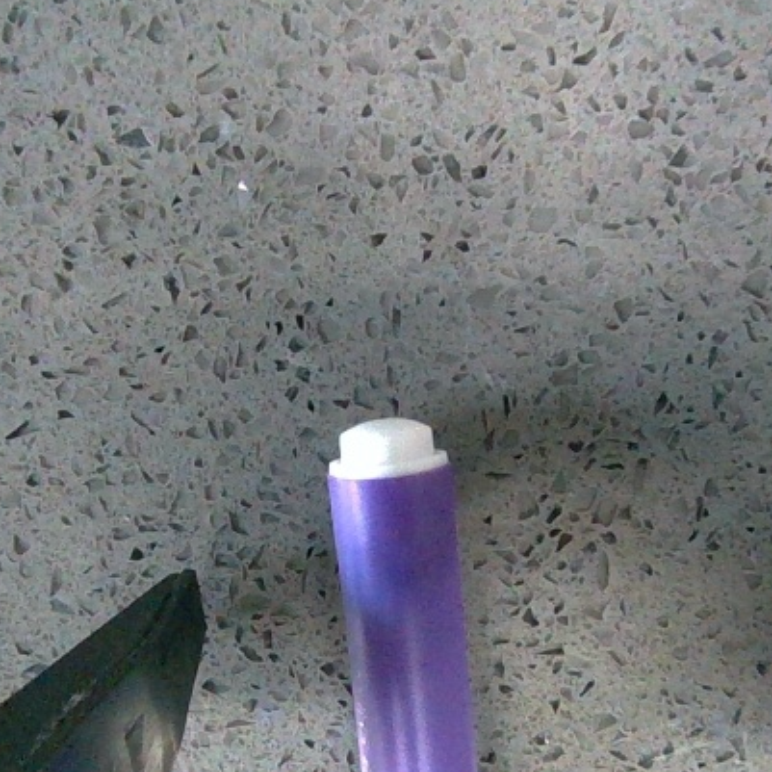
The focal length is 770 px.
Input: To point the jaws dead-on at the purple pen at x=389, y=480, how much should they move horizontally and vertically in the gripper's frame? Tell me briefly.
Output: Just 0.5in to the left and 0.8in up.
